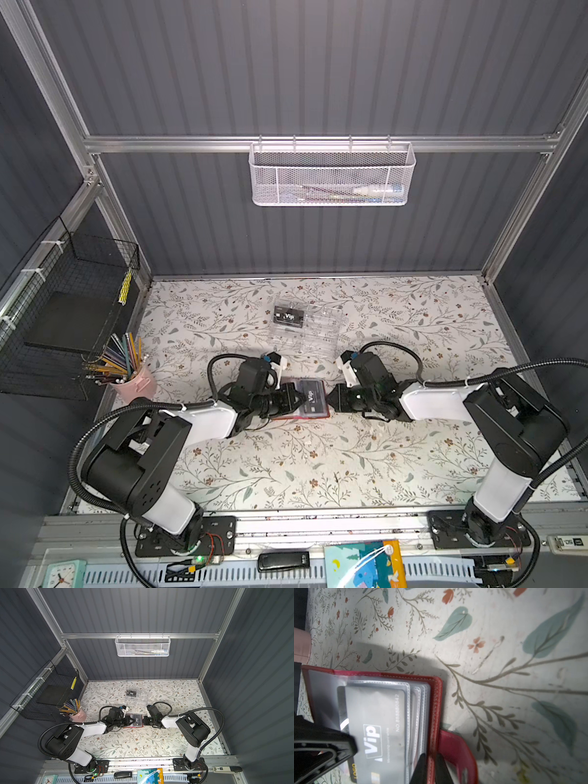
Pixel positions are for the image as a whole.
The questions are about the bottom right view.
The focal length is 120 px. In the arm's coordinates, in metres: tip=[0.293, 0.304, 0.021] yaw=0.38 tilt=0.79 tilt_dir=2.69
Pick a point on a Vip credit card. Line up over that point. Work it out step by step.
Vip credit card: at (376, 735)
Going straight down, the gripper lands at: (433, 761)
Gap right in the picture ≈ -0.032 m
Gap up in the picture ≈ 0.019 m
Picture right, in the arm's axes = (cos(yaw), sin(yaw)) = (cos(0.38), sin(0.38)) = (0.929, 0.371)
Picture up, in the arm's axes = (-sin(yaw), cos(yaw)) = (-0.371, 0.929)
Move = gap right × picture right + gap up × picture up = -0.032 × (0.929, 0.371) + 0.019 × (-0.371, 0.929) = (-0.037, 0.006) m
Goal = tip + move = (0.293, 0.304) + (-0.037, 0.006) = (0.256, 0.310) m
Distance to move = √((-0.037)² + 0.006²) = 0.037 m
Lined up already (within 0.02 m)? 0.037 ≥ 0.02, so no
